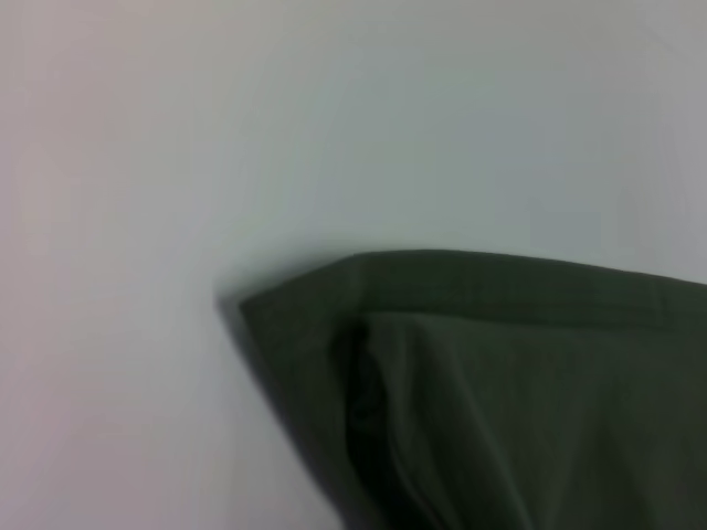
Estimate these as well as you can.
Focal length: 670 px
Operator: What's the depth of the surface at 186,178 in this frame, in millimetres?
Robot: 185 millimetres.
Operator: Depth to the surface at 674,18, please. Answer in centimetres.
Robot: 51.5 centimetres.
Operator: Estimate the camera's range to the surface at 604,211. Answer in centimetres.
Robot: 34.3 centimetres.
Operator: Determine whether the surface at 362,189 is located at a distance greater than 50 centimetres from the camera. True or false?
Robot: False.
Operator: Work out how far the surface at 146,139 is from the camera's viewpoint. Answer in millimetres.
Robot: 180 millimetres.
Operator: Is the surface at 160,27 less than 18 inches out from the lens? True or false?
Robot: True.
